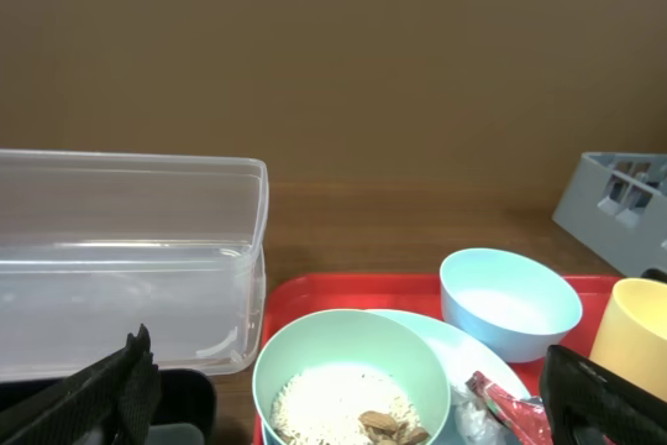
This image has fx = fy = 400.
quick one: does the bowl at pixel column 511, row 303 move right or left to get to the red tray at pixel column 316, row 292?
left

Does the bowl at pixel column 511, row 303 span less than 8 inches in width?
Yes.

